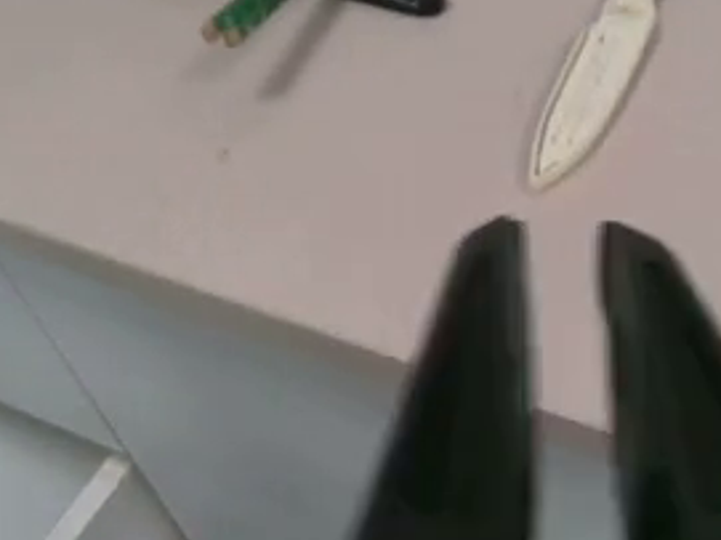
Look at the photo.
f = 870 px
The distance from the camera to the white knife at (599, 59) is 0.36 m.
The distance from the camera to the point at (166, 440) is 0.44 m.
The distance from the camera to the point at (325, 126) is 0.35 m.
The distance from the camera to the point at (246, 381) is 0.34 m.
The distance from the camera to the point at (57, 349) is 0.42 m.
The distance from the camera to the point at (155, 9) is 0.41 m.
